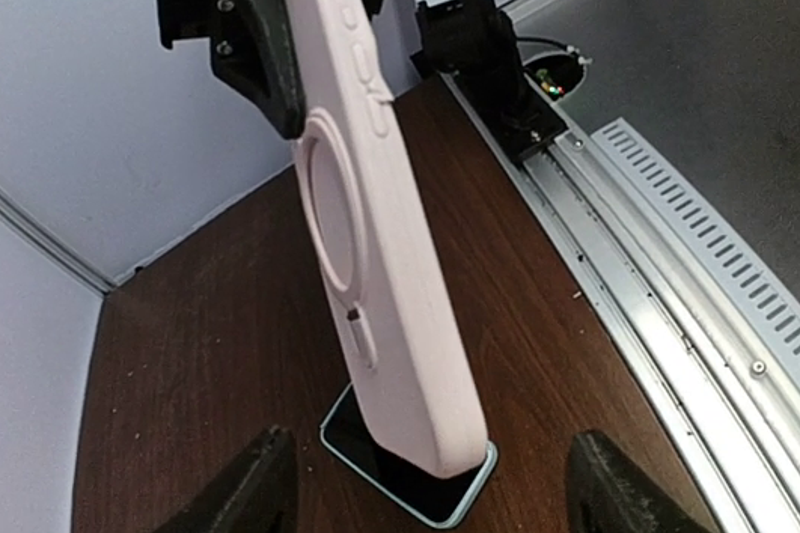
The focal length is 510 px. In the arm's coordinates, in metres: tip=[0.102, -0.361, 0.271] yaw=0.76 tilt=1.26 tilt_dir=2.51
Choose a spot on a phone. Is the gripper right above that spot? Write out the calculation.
Phone: pixel (439, 503)
Going straight down, the gripper lands at: (451, 466)
Offset right in the image ~ -0.124 m
Offset up in the image ~ 0.041 m, ignoring height (the point only appears below the landing spot because of the viewpoint)
Image right, in the arm's axes = (cos(yaw), sin(yaw)) = (cos(0.76), sin(0.76)) = (0.725, 0.689)
Image up, in the arm's axes = (-sin(yaw), cos(yaw)) = (-0.689, 0.725)
Move = offset right * image right + offset up * image up = -0.124 * (0.725, 0.689) + 0.041 * (-0.689, 0.725) = (-0.118, -0.056) m
Target = tip + move = (0.102, -0.361) + (-0.118, -0.056) = (-0.016, -0.417) m
Length of the move = sqrt((-0.118)**2 + (-0.056)**2) = 0.131 m
Lined up (within 0.02 m)? 0.131 >= 0.02, so no
